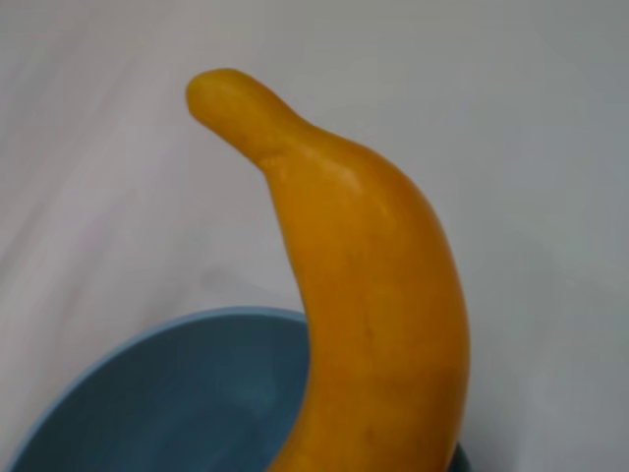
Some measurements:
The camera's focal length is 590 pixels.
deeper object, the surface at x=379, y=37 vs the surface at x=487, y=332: surface at x=379, y=37
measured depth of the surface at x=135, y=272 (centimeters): 33.8
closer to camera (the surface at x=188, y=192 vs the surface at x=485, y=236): surface at x=485, y=236
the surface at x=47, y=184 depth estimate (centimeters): 39.0
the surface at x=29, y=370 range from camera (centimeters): 33.0
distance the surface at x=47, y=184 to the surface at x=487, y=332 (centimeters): 29.1
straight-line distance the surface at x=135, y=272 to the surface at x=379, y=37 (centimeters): 20.4
